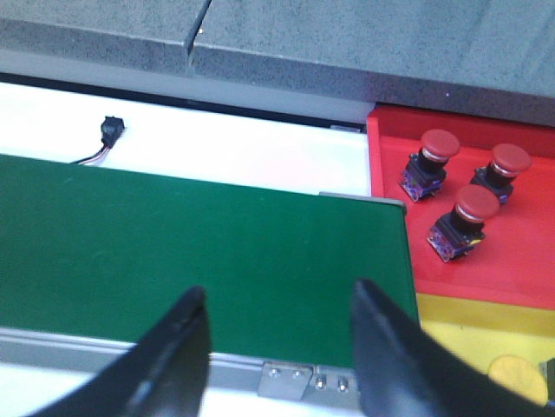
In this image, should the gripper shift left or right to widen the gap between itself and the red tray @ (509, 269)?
left
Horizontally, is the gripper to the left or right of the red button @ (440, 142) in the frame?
left
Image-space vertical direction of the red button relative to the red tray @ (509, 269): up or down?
up
